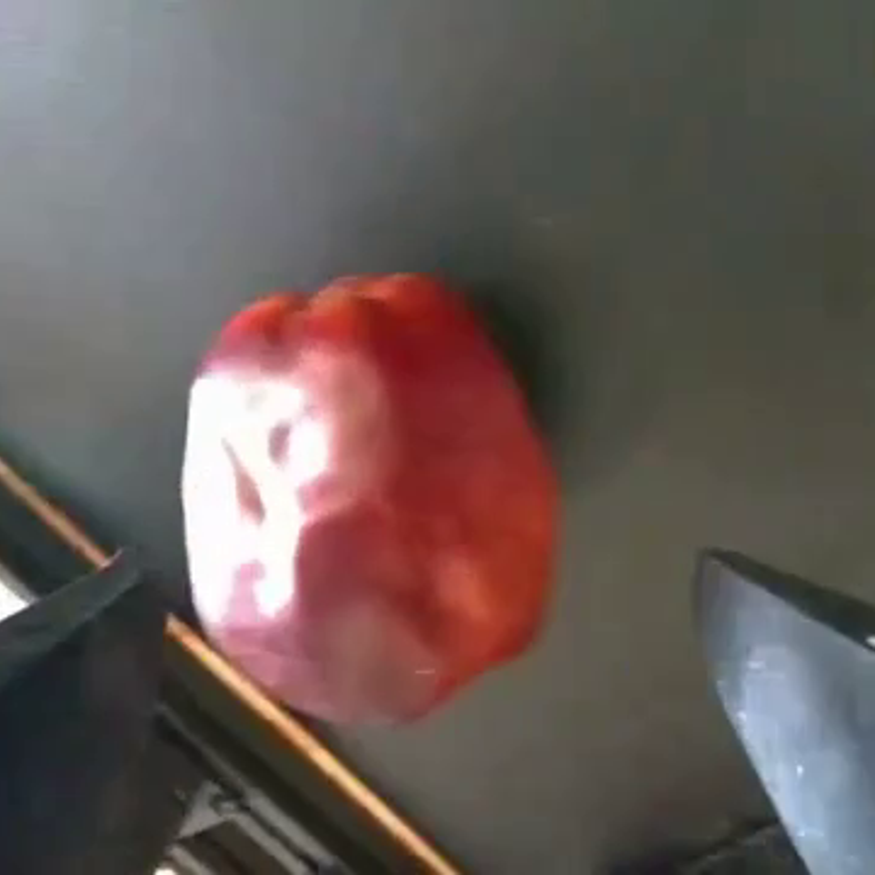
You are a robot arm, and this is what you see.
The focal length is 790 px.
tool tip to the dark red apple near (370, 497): 2 centimetres.
